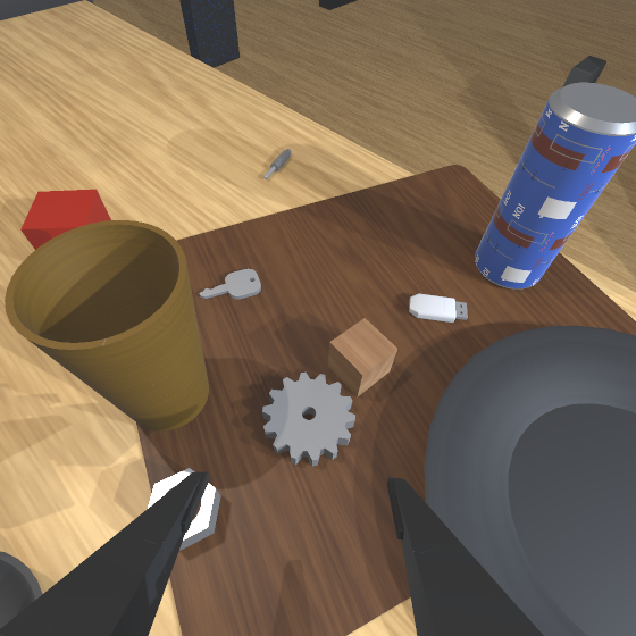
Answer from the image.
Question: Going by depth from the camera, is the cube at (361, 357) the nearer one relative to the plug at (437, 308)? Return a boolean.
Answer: true

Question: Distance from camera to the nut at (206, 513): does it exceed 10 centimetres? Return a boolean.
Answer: true

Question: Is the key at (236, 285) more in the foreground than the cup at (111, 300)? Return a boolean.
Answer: false

